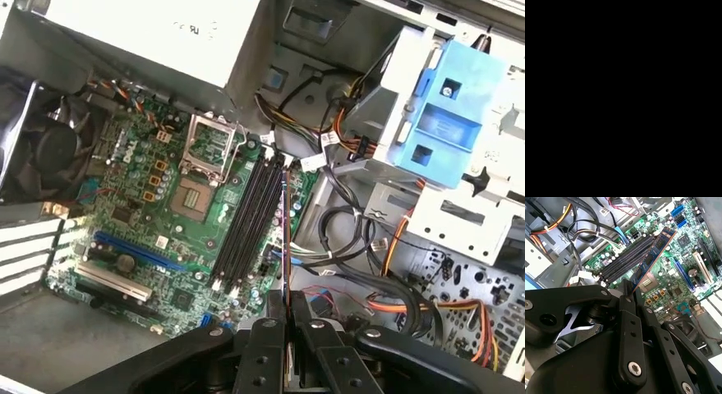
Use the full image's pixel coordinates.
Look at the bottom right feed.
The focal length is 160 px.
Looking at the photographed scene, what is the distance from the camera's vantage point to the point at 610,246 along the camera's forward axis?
32.4cm

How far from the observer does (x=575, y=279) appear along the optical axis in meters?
0.333

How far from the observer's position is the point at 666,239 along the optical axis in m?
0.129

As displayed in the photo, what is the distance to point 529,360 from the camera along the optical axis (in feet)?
0.201

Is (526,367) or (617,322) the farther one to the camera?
(617,322)

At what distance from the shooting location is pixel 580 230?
0.265 m

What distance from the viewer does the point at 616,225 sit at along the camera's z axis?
298mm

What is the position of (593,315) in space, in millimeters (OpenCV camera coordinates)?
(-20, 13, 105)

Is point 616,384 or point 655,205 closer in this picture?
point 616,384

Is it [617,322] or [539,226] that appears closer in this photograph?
[617,322]

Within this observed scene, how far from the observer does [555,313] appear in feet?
0.242

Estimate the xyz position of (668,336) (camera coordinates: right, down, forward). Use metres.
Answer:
(0.026, 0.024, 0.095)

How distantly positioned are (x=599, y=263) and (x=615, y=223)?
0.086 metres

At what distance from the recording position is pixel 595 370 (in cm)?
6.3

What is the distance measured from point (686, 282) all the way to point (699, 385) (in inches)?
12.54

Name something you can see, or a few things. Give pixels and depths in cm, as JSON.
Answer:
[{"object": "ram", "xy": [653, 254], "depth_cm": 13.8}]

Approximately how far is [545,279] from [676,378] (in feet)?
0.675
